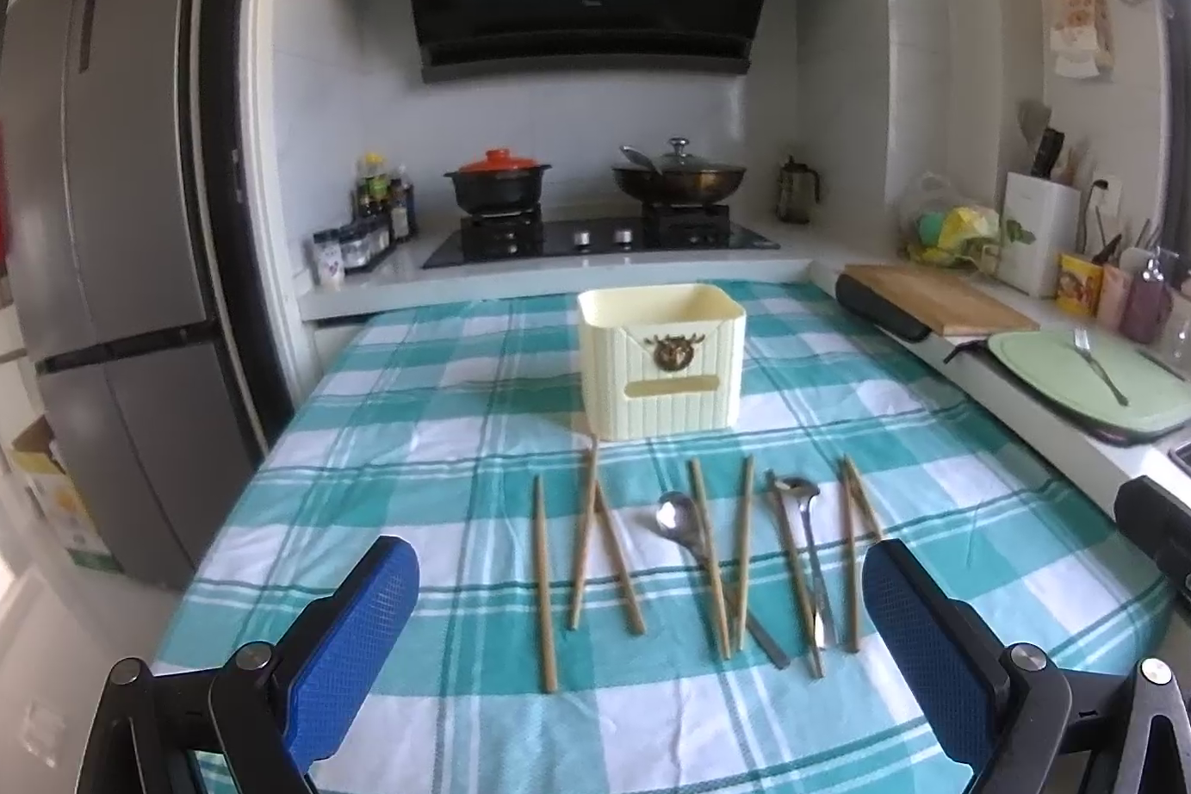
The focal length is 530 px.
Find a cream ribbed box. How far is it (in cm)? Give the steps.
Position in the image: (658, 351)
Edges: (581, 366), (742, 356)
Apparent span = sqrt((742 - 581)^2 + (366 - 356)^2) = 161 px
True span: about 15.9 cm
Depth = focal length * true span / apparent span = 530 * 15.9 / 161 = 52.3 cm
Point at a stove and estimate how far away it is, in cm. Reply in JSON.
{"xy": [663, 226], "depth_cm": 115.9}
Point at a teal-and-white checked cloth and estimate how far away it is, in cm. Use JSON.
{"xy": [677, 790], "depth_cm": 22.2}
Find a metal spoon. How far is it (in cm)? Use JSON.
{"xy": [677, 514], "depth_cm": 41.2}
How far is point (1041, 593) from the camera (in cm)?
31.2
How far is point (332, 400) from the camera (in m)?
0.618
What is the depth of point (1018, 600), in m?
0.313
